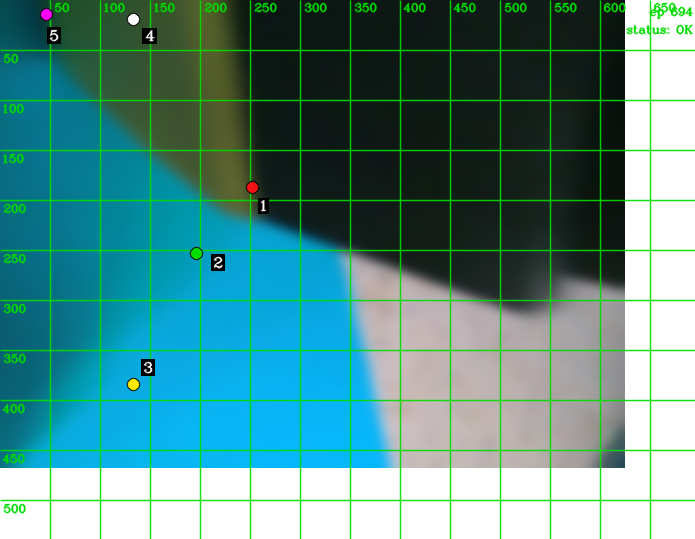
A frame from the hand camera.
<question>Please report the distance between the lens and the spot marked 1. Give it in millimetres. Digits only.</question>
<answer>69</answer>
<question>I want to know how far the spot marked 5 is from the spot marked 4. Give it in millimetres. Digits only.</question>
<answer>25</answer>
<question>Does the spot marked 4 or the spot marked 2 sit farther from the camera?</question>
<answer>spot marked 2</answer>
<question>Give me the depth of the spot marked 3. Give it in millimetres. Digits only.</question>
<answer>109</answer>
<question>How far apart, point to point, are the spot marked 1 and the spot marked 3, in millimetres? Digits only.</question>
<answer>56</answer>
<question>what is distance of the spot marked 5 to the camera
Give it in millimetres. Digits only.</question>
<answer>85</answer>
